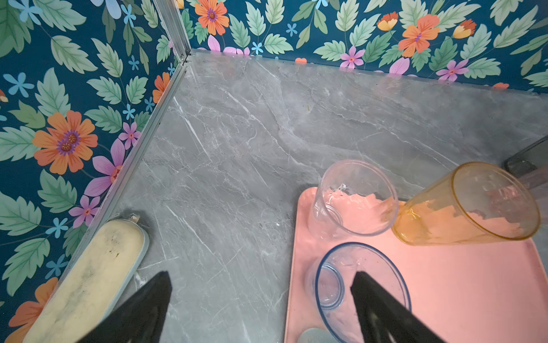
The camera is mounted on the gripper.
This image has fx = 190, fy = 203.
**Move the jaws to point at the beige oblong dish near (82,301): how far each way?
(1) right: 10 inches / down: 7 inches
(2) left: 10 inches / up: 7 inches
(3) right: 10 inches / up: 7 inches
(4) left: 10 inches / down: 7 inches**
4

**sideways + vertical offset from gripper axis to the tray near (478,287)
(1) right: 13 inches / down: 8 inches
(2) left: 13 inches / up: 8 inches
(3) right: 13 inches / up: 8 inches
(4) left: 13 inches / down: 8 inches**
1

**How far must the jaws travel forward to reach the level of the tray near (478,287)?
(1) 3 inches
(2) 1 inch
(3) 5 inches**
3

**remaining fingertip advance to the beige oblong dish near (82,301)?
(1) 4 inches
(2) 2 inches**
1

